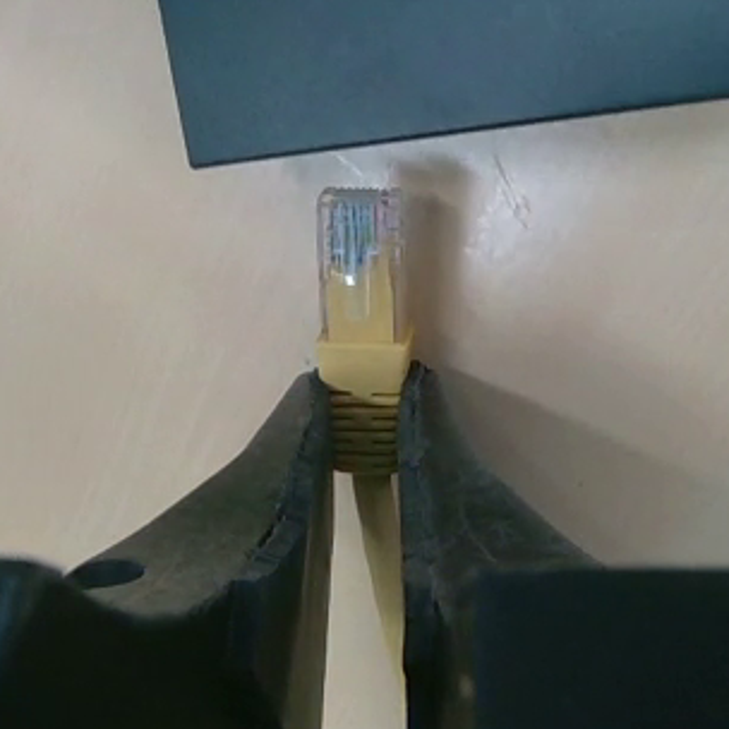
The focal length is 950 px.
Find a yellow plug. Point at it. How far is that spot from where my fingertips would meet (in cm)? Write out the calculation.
Where the fingertips would meet: at (372, 396), depth ≈ 14.9 cm
Yellow plug: at (365, 327), depth ≈ 13.4 cm
Forward = object depth - fingertip depth = 13.4 - 14.9 = -1.5 cm
Right of the fingertips ≈ 0.0 cm
Down from the fingertips ≈ -1.2 cm
Straight-line distance = √(forward² + right² + down²) = √((-1.5)² + 0.0² + (-1.2)²) = 1.9 cm
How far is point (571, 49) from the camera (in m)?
0.11
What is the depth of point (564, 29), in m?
0.11
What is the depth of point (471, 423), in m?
0.15
